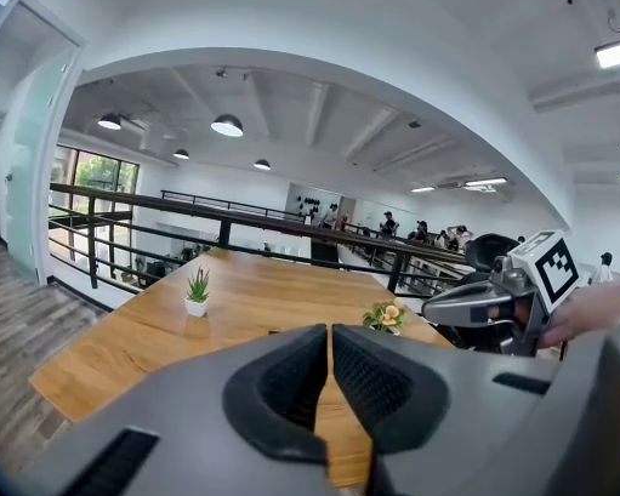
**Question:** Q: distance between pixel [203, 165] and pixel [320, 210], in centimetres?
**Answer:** About 431.8 centimetres.

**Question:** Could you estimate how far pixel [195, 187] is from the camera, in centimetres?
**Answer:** Its depth is about 546.2 centimetres.

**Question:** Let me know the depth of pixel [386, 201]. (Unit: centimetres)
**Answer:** Depth: 601.4 centimetres.

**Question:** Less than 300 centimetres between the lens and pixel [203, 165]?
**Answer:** nope

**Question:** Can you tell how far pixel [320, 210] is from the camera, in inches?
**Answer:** Pixel [320, 210] sits about 248.4 inches away.

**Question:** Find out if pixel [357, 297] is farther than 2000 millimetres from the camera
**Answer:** nope

